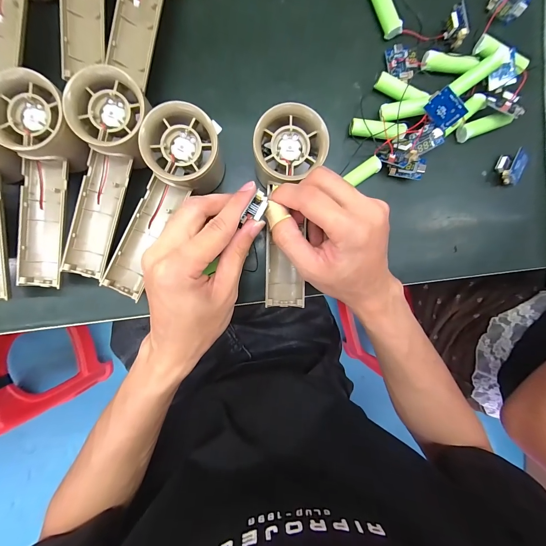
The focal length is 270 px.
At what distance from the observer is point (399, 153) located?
0.801 feet

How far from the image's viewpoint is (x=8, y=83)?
0.191 m

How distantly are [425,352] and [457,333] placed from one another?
26.5 centimetres

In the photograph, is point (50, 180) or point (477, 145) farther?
point (477, 145)

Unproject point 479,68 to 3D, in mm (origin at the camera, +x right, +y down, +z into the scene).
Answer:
(186, -184, 243)

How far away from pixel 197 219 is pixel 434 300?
479 mm

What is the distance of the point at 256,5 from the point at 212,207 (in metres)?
0.218

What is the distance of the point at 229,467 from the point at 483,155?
1.342ft

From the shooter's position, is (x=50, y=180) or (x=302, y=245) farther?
(x=50, y=180)

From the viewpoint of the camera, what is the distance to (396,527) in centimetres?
21.2

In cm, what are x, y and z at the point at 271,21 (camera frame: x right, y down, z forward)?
(-0.1, -23.7, 25.4)

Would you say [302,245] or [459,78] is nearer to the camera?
[302,245]

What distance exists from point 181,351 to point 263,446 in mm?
188

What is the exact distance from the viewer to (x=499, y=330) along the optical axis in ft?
1.347

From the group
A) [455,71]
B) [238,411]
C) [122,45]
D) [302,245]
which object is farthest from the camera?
[238,411]

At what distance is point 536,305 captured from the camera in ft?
1.319

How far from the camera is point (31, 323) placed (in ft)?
0.832

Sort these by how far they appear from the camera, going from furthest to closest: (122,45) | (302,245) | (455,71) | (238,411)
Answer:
(238,411) > (455,71) > (122,45) > (302,245)

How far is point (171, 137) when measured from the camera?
0.207m

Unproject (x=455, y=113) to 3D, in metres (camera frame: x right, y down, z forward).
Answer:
(0.152, -0.133, 0.225)

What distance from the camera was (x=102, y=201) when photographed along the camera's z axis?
0.747 feet

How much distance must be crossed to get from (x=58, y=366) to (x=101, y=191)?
1.195 metres

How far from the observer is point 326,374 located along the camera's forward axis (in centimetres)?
39.4
